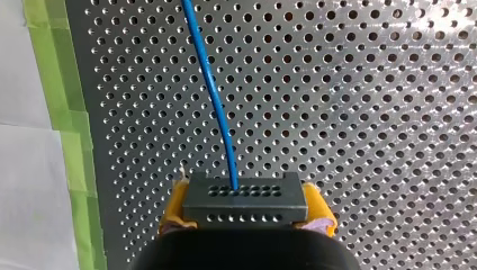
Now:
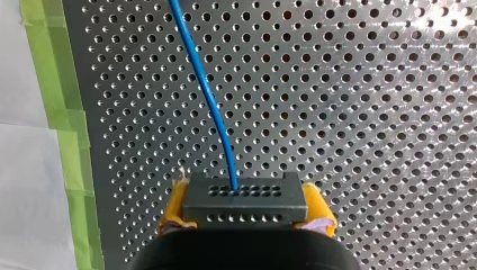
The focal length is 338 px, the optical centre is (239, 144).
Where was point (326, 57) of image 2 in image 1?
[327, 58]
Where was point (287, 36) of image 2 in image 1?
[288, 37]
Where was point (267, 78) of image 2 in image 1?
[268, 79]
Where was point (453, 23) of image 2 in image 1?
[454, 23]
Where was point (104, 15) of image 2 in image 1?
[106, 17]
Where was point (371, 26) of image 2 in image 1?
[372, 27]
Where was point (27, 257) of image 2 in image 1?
[30, 257]
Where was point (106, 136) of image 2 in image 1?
[108, 137]
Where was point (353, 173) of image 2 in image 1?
[355, 173]
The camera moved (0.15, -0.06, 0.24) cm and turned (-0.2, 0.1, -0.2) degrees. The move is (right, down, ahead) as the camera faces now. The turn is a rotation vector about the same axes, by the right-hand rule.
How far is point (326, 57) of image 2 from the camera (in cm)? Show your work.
Match in image 1: (327, 58)
Lens distortion: small
With the camera's turn undone = (327, 58) rotated by (0.2, -0.1, 0.2) degrees = (327, 57)
Shift in x = 327 - 326 = 1 px, too small to triangulate
Depth ≈ 34.0 cm
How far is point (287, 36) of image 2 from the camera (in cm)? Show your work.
Match in image 1: (288, 37)
Lens distortion: small
With the camera's turn undone = (288, 37) rotated by (0.2, -0.1, 0.2) degrees = (288, 36)
Shift in x = 288 - 287 = 1 px, too small to triangulate
Depth ≈ 34.0 cm
